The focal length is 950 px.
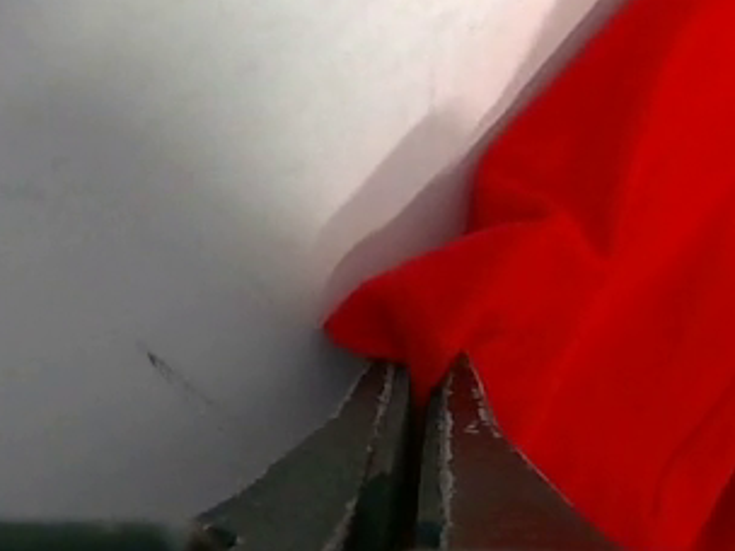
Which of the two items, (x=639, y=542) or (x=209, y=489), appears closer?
(x=209, y=489)

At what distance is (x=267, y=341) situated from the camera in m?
0.14

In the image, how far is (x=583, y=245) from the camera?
0.519ft

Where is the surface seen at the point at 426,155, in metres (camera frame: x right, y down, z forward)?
(0.009, -0.018, 0.145)

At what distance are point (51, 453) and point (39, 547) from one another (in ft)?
0.30

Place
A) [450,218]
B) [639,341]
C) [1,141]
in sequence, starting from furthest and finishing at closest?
[639,341] → [450,218] → [1,141]

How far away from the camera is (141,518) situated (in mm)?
134

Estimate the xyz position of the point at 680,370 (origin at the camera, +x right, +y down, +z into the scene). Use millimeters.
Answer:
(65, 20, 190)

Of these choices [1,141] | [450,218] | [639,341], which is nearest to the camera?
[1,141]

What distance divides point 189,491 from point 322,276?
3.6 centimetres

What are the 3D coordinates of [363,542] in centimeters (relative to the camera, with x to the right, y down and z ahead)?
(0.0, 2.2, 8.0)

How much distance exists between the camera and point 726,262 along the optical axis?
189 millimetres

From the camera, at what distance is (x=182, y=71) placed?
0.12m

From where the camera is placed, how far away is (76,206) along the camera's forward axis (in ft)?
0.38

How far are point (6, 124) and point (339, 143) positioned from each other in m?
0.04

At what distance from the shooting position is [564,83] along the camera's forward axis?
0.510 ft

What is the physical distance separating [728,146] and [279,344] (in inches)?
3.89

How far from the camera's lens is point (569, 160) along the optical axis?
0.509ft

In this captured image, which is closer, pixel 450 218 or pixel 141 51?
pixel 141 51

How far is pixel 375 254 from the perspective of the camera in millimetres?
145

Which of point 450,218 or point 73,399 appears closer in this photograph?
point 73,399

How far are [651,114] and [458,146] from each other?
0.04 meters
